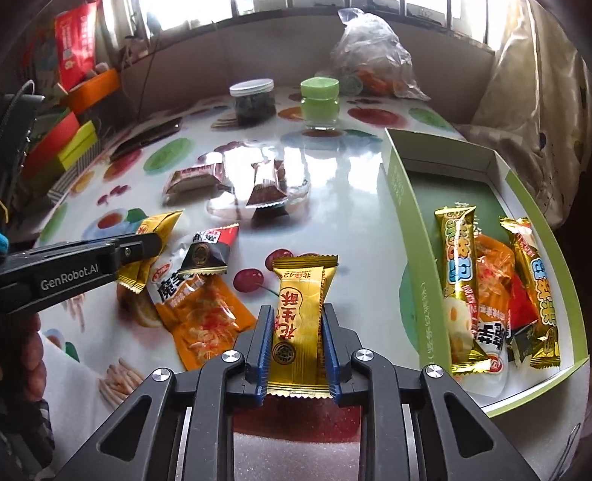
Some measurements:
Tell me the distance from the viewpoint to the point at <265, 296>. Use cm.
About 14.2 cm.
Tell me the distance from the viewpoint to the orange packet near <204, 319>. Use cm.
About 12.8 cm.
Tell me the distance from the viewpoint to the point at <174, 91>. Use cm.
About 48.9 cm.
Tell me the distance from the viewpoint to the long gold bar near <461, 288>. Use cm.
About 10.6 cm.
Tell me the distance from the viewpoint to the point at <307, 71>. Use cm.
About 47.1 cm.
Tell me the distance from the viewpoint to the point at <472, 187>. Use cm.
About 19.2 cm.
